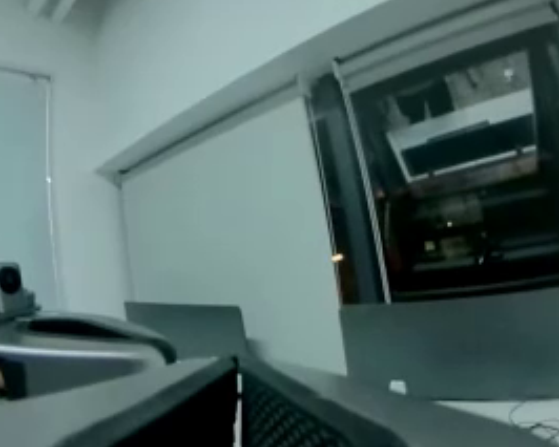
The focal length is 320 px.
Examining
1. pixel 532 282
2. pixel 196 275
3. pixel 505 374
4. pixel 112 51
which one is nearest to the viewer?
pixel 505 374

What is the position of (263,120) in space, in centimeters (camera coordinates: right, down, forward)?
(-5.5, -38.8, 115.5)

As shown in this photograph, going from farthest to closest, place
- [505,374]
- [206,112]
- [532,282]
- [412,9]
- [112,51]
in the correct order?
[112,51] > [206,112] > [532,282] > [412,9] > [505,374]

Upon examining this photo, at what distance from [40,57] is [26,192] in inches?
32.24

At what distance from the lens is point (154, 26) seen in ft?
4.265

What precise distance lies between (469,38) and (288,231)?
84.7cm

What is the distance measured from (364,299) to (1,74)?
6.821 ft

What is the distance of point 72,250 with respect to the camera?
1.501 meters

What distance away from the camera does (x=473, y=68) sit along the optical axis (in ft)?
3.005

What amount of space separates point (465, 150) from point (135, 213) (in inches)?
61.80

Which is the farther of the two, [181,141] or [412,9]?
[181,141]

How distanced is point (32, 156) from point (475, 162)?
79.24 inches

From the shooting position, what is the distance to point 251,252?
3.964ft

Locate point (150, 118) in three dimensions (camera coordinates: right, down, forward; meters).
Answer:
(-0.577, -0.472, 1.304)

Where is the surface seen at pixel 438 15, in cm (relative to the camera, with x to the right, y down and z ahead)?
(48.9, -60.9, 79.9)

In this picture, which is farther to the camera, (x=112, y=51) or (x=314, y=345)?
(x=112, y=51)

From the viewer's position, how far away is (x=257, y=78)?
40.86 inches

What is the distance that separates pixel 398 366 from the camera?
72.9cm

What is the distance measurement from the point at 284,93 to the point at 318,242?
549 mm

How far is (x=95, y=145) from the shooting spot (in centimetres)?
163.1

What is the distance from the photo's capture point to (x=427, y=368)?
0.690 m

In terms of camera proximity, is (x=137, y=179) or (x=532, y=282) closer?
(x=532, y=282)

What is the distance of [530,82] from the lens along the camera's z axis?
2.747 ft
